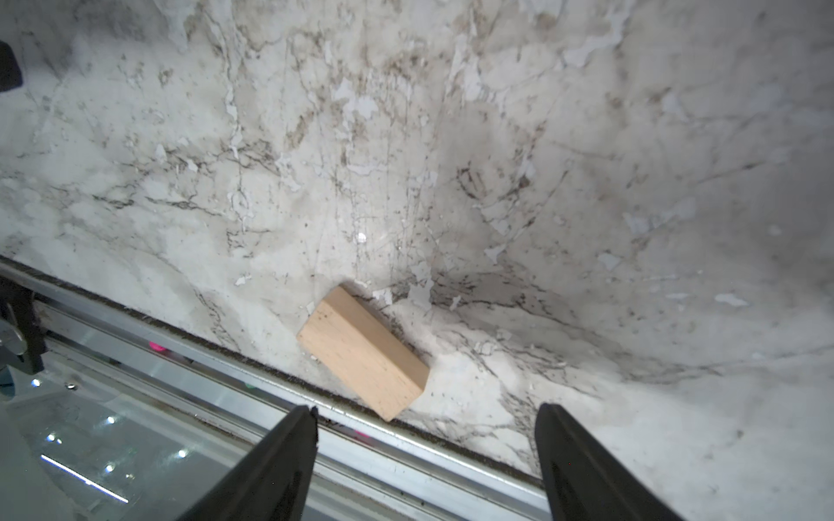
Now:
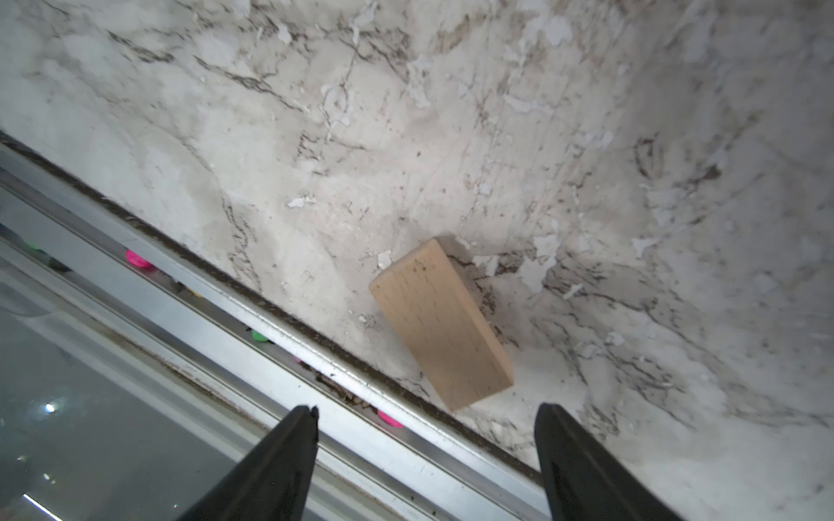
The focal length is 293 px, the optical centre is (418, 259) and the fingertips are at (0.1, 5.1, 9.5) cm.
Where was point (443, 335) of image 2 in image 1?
[357, 361]
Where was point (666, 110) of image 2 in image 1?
[469, 142]
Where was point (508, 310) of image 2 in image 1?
[413, 328]
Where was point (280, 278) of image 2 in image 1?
[249, 338]
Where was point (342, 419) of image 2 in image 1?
[323, 438]
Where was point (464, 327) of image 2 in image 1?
[369, 352]
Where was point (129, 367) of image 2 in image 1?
[174, 425]
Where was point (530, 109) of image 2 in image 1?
[369, 171]
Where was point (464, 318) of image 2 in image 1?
[367, 345]
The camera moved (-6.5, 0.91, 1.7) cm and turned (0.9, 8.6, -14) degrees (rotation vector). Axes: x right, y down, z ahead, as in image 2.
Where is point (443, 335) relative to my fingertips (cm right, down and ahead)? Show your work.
Same point in image 1: (357, 361)
Lens distortion: small
Corrected for the turn = (357, 361) rotated by (-0.9, -8.6, 14) degrees = (284, 347)
Shift in x = 284 - 443 = -159 px
Pixels from centre = 284 - 418 = -134 px
Depth = (focal length · move right - pixels from centre · move ahead) / shift = (293 · (-6.5) - (-134) · 1.7) / (-159) = (-1904.5 - (-227.8)) / (-159) = -1676.7 / (-159) = 10.5 cm
Right of the camera ≈ 0.9 cm
Down from the camera ≈ 2.5 cm
From the fingertips = (right, down, depth) - fingertips = (0.9, 2.5, 10.5) - (0.1, 5.1, 9.5) = (0.8, -2.6, 1.0) cm
Between the fingers? no
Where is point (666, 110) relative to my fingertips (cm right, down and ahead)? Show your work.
Same point in image 1: (469, 142)
Lens distortion: small
Corrected for the turn = (469, 142) rotated by (-0.9, -8.6, 14) degrees = (450, 160)
Shift in x = 450 - 666 = -216 px
Pixels from centre = 450 - 418 = 32 px
Depth = (focal length · move right - pixels from centre · move ahead) / shift = (293 · (-6.5) - 32 · 1.7) / (-216) = (-1904.5 - 54.4) / (-216) = -1958.9 / (-216) = 9.1 cm
Right of the camera ≈ 7.8 cm
Down from the camera ≈ -4.3 cm
From the fingertips = (right, down, depth) - fingertips = (7.8, -4.3, 9.1) - (0.1, 5.1, 9.5) = (7.7, -9.4, -0.4) cm
Between the fingers? no
